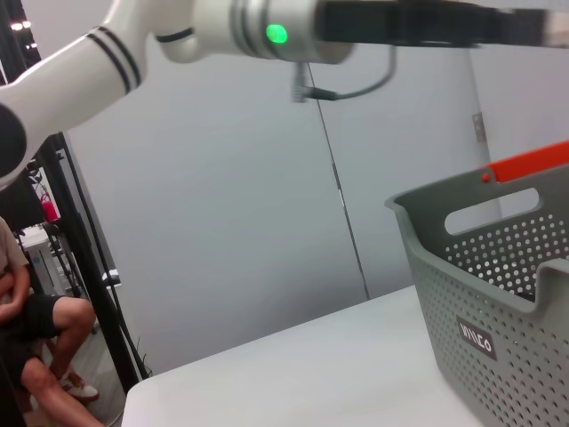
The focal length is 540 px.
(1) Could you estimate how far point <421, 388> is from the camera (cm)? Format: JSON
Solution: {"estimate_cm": 56.1}
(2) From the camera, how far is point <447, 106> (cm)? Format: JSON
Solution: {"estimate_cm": 86.3}
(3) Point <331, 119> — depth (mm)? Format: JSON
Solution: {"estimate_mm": 859}
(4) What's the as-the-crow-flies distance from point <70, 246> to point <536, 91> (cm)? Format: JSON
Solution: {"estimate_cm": 90.7}
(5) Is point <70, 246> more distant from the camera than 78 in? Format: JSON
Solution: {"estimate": false}
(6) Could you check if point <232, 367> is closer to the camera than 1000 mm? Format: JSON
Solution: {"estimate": true}
